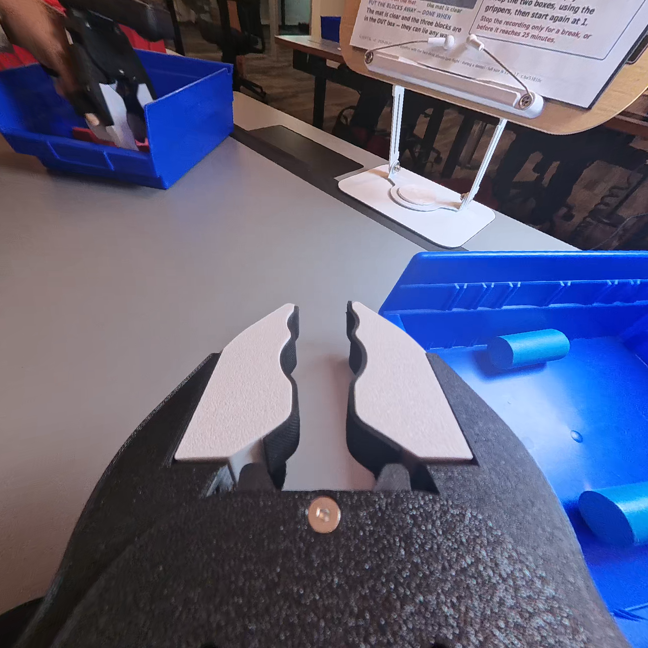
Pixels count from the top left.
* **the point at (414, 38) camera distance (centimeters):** 30.6
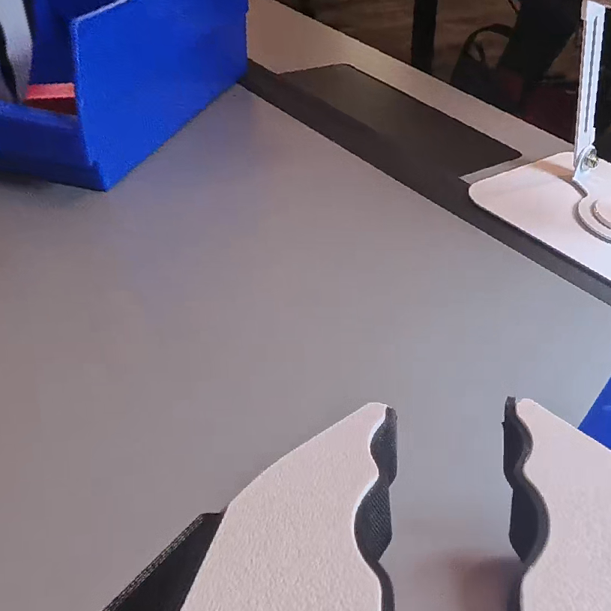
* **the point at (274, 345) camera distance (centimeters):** 34.9
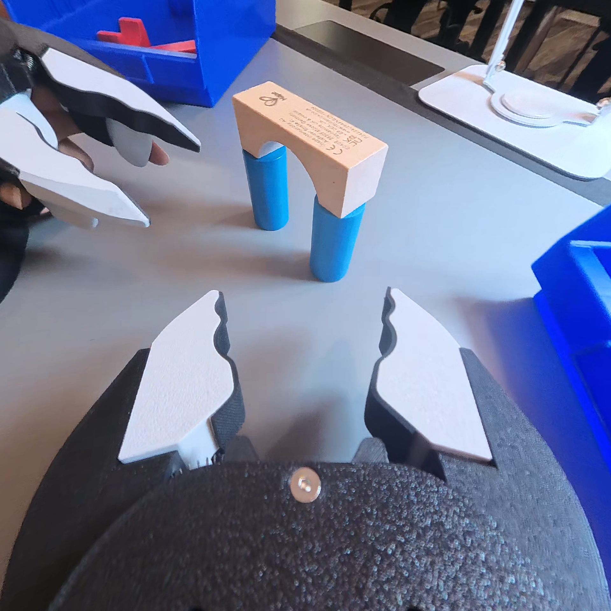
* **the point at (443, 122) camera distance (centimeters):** 30.6
